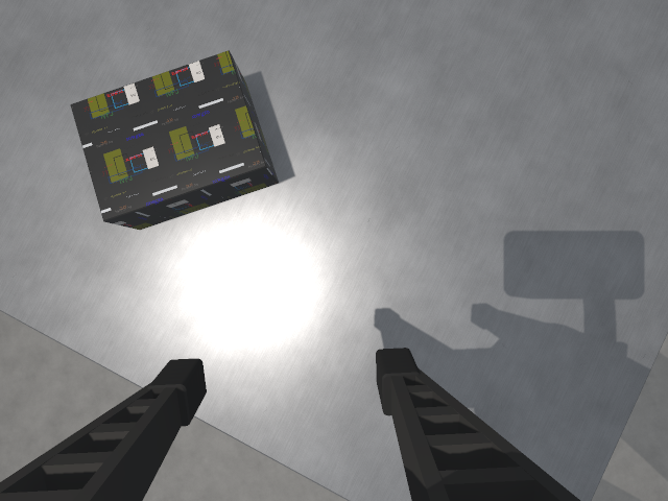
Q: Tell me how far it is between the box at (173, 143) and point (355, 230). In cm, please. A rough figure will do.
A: 17 cm
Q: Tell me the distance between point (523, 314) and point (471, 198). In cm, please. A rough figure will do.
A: 11 cm
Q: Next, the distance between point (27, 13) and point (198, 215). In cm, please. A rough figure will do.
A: 26 cm
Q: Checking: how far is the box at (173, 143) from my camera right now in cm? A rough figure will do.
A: 31 cm
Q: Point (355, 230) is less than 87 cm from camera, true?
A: yes
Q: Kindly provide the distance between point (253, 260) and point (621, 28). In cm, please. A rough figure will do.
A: 40 cm
